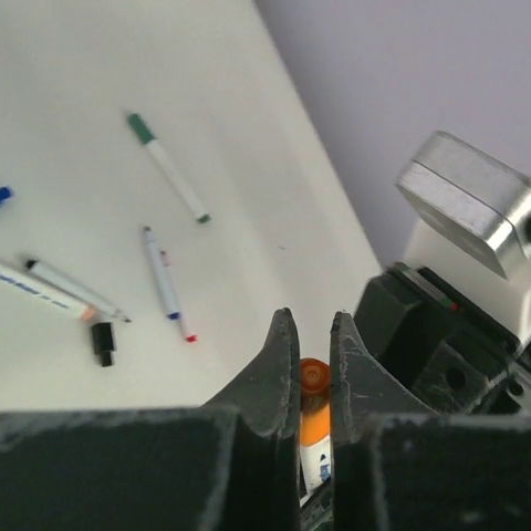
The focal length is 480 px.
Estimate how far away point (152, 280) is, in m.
0.412
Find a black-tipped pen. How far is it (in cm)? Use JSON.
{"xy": [74, 290], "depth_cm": 35.6}
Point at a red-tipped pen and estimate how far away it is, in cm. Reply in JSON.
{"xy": [185, 328], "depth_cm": 41.8}
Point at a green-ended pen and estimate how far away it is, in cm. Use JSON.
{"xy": [167, 166], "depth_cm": 45.9}
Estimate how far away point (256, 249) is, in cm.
51.2
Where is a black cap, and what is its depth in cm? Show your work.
Location: (104, 342)
Edges: (99, 322), (107, 367)
Apparent size = √((107 − 99)² + (367 − 322)²) = 46 px
Actual size ≈ 3.4 cm
Depth = focal length × actual size / apparent size = 480 × 3.4 / 46 = 35.5 cm
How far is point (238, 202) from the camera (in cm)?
51.6
